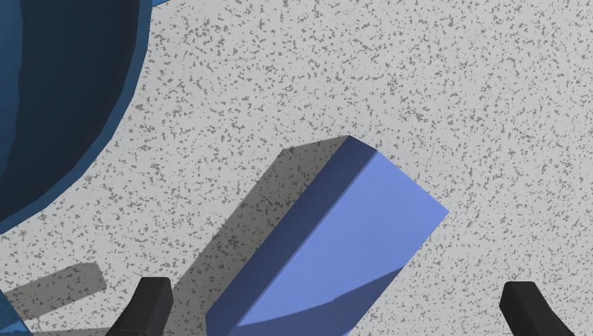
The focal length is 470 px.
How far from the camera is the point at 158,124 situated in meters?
0.173

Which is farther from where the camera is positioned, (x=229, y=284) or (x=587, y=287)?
(x=587, y=287)

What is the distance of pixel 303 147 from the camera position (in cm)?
18.7

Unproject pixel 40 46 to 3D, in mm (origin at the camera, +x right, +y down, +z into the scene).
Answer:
(-83, -39, 153)

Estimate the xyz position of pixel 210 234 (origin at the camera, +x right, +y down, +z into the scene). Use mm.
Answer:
(-34, 26, 188)

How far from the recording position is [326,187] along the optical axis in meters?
0.176

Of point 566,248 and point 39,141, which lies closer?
point 39,141

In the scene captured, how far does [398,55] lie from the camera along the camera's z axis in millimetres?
187

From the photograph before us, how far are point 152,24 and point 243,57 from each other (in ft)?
0.109

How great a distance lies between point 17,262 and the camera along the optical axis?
173 mm

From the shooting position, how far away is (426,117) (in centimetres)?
19.6

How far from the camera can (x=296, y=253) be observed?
0.541 feet

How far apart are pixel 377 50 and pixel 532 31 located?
69 mm

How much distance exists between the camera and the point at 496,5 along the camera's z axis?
0.191m

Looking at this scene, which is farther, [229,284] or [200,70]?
[229,284]

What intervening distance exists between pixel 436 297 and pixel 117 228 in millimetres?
143

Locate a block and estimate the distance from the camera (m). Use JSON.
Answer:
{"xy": [330, 250], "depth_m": 0.167}

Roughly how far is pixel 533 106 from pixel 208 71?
0.459ft
